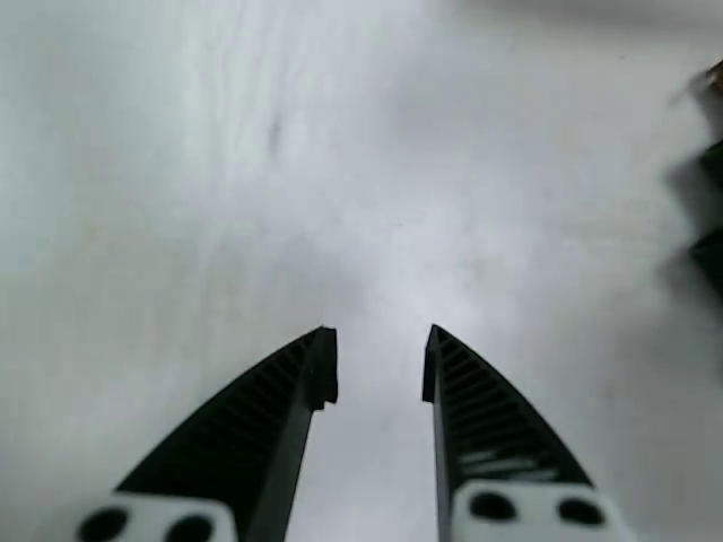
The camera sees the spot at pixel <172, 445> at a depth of 8.9 centimeters.
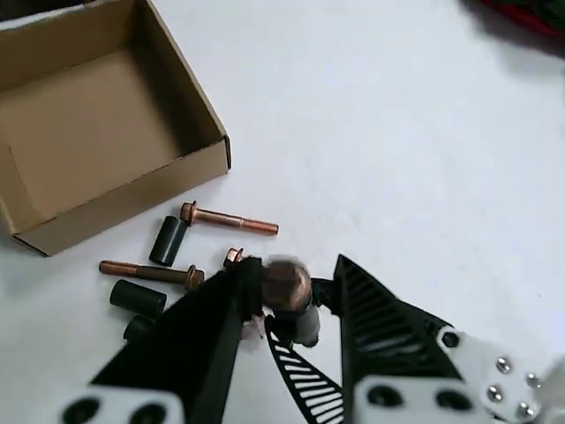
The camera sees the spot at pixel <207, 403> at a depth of 8.3 centimeters.
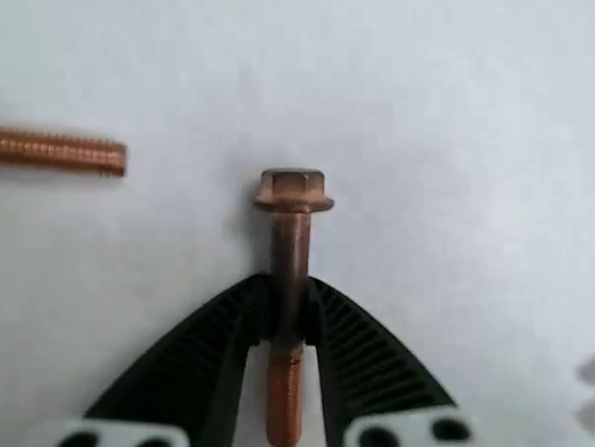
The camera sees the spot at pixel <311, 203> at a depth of 11.7 centimeters.
